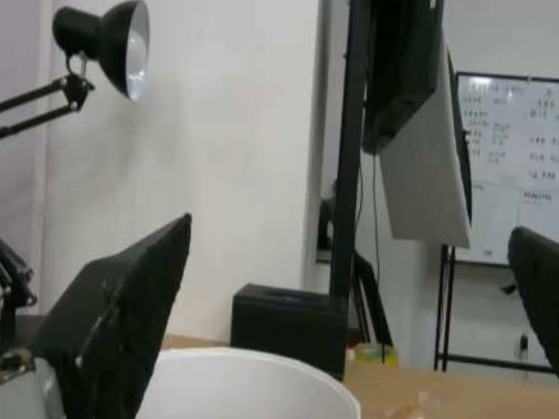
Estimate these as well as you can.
i need the depth for point x=553, y=70
Give it in metres. Format: JSON Answer: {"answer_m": 2.65}
i need the depth for point x=308, y=108
Give it in metres. Format: JSON Answer: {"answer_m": 0.84}
i need the depth for point x=547, y=191
Give it in metres. Format: JSON Answer: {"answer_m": 2.64}
